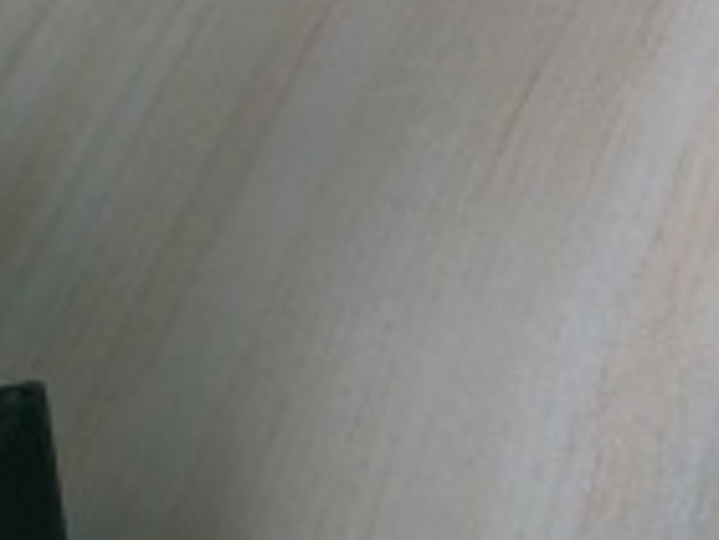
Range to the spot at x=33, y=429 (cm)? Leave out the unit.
8.3

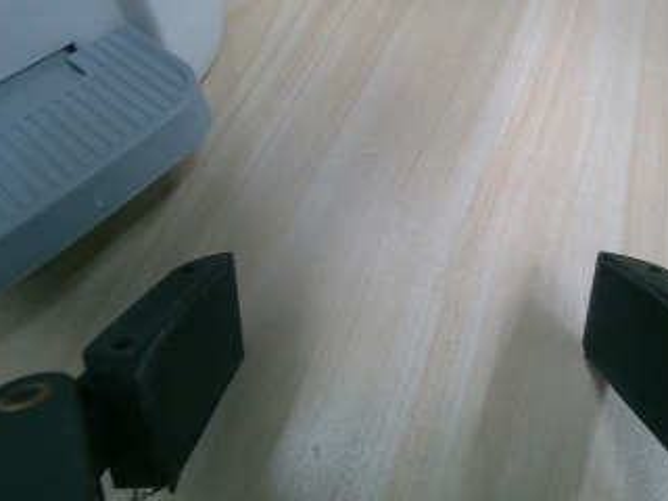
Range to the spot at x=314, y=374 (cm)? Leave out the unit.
10.1

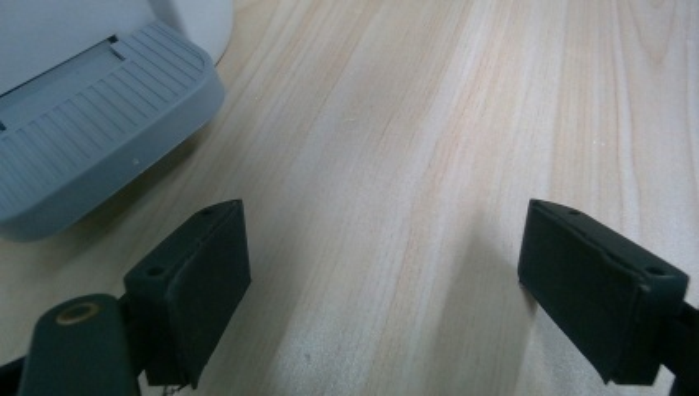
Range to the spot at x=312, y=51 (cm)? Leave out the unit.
15.0

